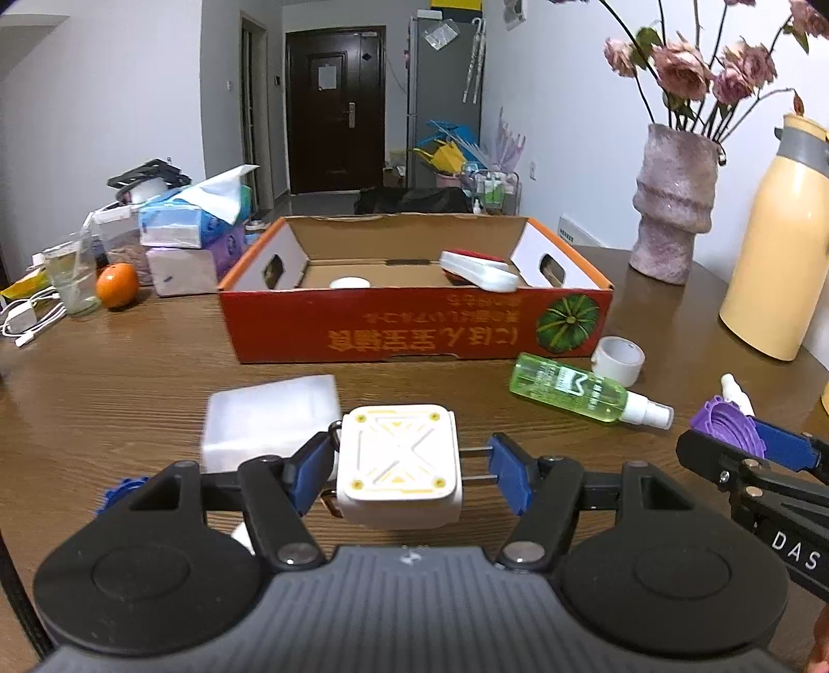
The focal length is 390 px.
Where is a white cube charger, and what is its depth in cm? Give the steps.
Pixel: (399, 456)
Edge pixels: (336, 468), (460, 466)
Apparent size = √((460 - 336)² + (468 - 466)²) = 124 px
Real size ≈ 4.1 cm
Depth = focal length · real size / apparent size = 390 · 4.1 / 124 = 12.9 cm
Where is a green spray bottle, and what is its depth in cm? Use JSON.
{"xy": [570, 391], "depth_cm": 25.5}
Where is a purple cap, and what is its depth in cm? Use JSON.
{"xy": [726, 425], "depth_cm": 15.7}
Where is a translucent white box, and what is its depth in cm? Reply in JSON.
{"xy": [270, 420], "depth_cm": 20.4}
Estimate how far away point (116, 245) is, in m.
0.416
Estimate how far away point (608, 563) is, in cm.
5.2
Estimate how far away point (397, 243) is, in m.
0.486
